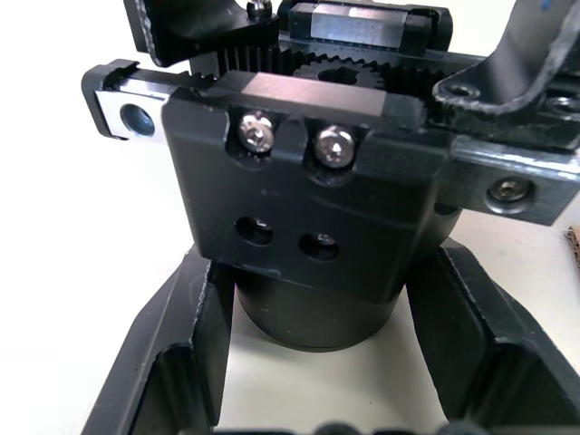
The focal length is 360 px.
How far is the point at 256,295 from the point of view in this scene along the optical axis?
7.6 cm

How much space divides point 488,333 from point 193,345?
1.85 inches

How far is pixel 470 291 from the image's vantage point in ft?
0.202

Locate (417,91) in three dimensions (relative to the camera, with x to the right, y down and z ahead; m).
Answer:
(0.024, -0.022, 0.065)

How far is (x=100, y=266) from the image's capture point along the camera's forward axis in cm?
10.7

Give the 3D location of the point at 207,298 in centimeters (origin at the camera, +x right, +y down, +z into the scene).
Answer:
(-1.4, 1.5, 6.4)

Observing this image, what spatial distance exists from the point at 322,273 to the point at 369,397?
1.82 inches

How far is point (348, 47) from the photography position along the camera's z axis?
0.068m

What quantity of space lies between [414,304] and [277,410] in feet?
0.130

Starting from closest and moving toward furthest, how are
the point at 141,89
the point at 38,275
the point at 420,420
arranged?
the point at 141,89
the point at 420,420
the point at 38,275

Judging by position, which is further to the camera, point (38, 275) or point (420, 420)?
point (38, 275)

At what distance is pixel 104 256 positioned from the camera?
10.9 cm

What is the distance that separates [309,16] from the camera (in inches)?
2.74

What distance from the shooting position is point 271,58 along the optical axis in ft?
0.224

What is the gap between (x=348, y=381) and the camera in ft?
0.280

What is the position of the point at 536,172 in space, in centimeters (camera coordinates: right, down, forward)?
(3.4, -0.5, 4.8)

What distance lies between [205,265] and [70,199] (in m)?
0.085

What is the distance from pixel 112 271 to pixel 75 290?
0.035 ft

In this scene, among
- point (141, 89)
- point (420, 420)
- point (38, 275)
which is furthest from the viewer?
point (38, 275)

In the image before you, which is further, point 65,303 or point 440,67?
point 65,303

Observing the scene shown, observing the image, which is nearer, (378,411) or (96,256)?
(378,411)

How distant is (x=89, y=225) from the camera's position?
0.388ft

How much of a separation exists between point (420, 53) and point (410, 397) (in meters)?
0.075
